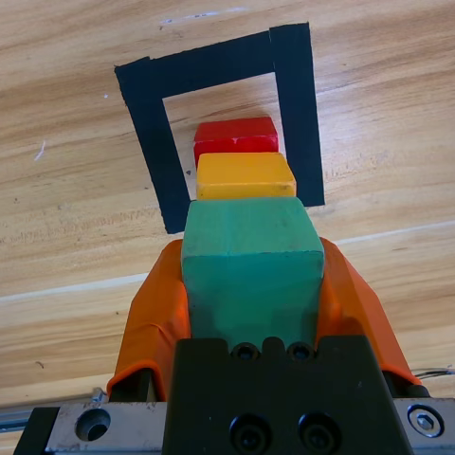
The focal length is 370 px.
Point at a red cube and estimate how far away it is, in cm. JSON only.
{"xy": [241, 135], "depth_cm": 17.6}
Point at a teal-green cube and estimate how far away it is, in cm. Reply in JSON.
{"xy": [251, 253], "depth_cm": 11.1}
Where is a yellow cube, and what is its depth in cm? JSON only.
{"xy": [228, 175], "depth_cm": 14.8}
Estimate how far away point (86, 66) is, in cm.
19.6
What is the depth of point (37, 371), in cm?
30.9
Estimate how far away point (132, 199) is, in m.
0.233
